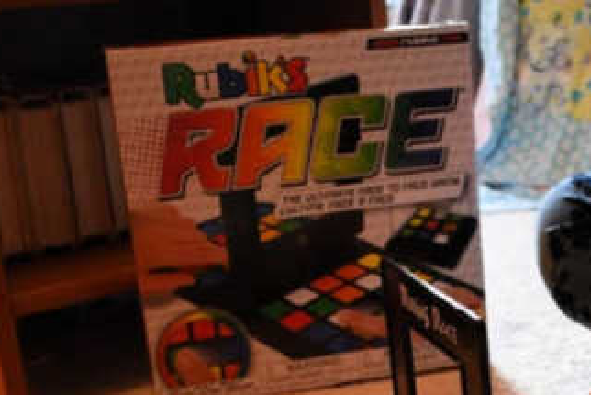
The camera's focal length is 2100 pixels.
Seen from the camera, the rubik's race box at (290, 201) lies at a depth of 60.8 in.
